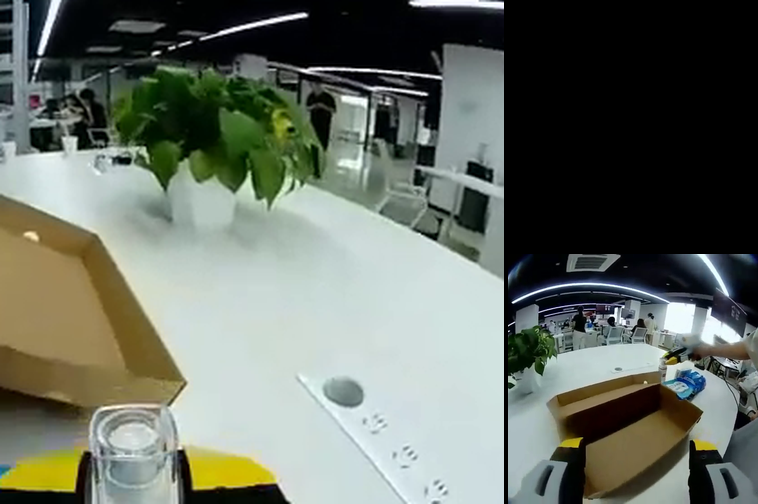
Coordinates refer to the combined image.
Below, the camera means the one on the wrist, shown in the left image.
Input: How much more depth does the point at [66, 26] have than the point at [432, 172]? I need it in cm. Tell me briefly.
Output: My estimate is 163 cm.
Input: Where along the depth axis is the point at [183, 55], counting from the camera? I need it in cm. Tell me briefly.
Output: 573 cm, roughly.
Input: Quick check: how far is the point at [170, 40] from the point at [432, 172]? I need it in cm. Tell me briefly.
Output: About 464 cm, straight-line.
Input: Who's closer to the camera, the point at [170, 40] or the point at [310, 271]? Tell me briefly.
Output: The point at [310, 271], I think.
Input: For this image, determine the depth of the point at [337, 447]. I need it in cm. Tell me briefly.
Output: Maybe 26 cm.
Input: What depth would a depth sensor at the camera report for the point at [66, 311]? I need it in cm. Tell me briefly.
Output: Approximately 31 cm.
